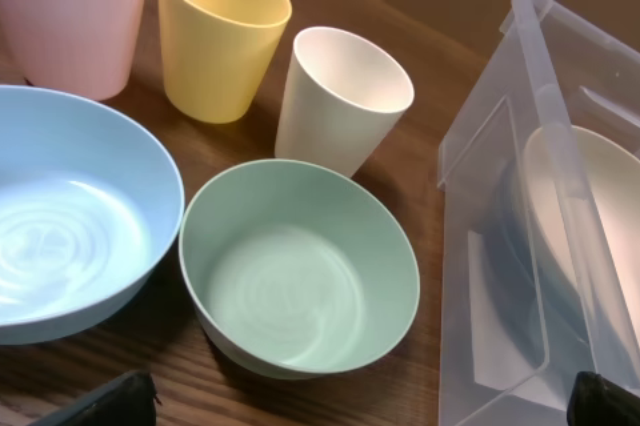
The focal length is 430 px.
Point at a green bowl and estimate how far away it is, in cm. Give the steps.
Position in the image: (298, 288)
Endpoints: (263, 160), (334, 373)
Size in pixels = sqrt((334 - 263)**2 + (373 - 160)**2) = 225 px
Physical size ~ 11.6 cm
Distance = focal length * physical size / size in pixels = 430 * 11.6 / 225 = 22.2 cm
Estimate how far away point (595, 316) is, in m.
0.140
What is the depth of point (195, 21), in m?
0.229
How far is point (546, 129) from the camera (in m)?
0.205
